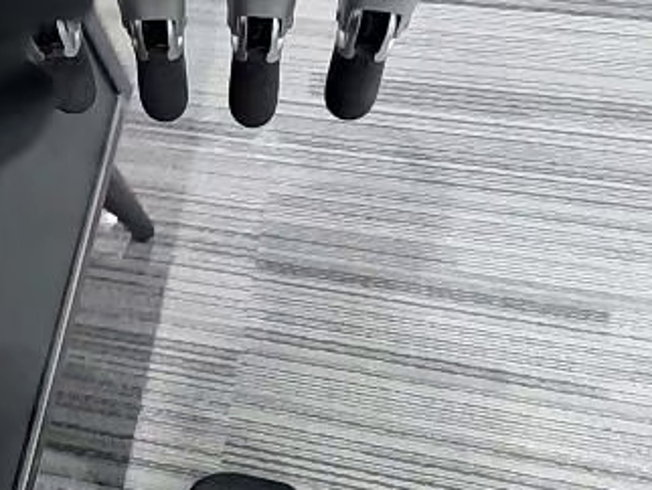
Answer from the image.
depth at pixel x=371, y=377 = 60.2 cm.
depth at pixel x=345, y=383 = 60.0 cm.
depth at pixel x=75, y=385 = 59.4 cm.
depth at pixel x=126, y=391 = 59.4 cm.
